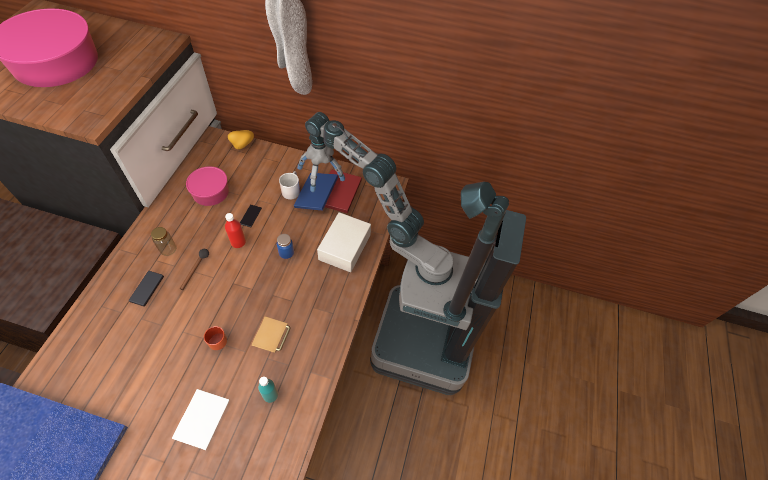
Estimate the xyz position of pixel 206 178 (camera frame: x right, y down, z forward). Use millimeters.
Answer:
(-830, -287, 2217)

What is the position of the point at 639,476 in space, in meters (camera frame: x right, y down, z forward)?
(1.287, 1.191, 2.388)

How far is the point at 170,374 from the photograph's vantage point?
1786 mm

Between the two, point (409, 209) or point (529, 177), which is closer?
point (409, 209)

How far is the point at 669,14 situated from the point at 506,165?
889 mm

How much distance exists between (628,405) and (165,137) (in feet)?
8.993

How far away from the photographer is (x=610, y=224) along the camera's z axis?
239.4 cm

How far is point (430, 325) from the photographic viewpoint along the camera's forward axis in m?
2.501

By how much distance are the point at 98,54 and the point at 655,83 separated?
228.5cm

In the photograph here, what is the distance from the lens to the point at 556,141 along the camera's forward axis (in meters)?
2.080

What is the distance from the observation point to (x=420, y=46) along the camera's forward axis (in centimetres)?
189.8

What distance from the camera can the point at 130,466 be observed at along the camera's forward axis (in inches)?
63.31

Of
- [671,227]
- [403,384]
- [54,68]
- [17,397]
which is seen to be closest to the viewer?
[17,397]

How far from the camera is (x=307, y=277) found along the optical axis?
6.724 ft

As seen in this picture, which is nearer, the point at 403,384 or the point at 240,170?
the point at 240,170

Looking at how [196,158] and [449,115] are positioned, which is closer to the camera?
[449,115]

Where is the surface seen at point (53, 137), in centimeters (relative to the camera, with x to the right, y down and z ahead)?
(-130.9, -40.6, 187.8)

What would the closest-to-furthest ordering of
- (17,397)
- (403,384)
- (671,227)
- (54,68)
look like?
(17,397) < (54,68) < (671,227) < (403,384)

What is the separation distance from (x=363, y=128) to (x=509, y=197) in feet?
2.707

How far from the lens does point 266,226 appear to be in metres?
2.183

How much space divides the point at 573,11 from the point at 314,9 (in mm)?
978

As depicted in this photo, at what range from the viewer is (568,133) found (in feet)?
6.657

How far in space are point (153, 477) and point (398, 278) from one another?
66.48 inches
